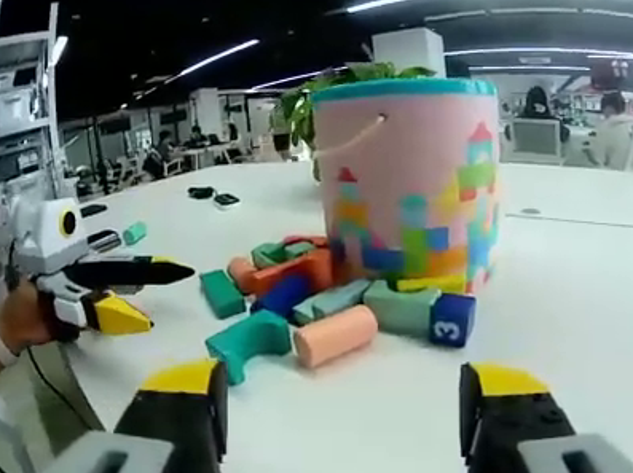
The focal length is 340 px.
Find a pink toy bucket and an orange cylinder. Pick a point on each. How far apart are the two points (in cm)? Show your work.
Pink toy bucket: at (405, 145), depth ≈ 25.9 cm
Orange cylinder: at (324, 340), depth ≈ 22.5 cm
Offset across the image ≈ 15.7 cm
Depth offset = 25.9 − 22.5 = 3.4 cm
Distance = √(offset across the image² + depth offset²) = √(15.7² + 3.4²) = 16.1 cm
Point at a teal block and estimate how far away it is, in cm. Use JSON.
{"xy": [402, 312], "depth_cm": 25.6}
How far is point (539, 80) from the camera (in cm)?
440.2
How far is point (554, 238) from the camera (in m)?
0.392
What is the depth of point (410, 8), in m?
4.168
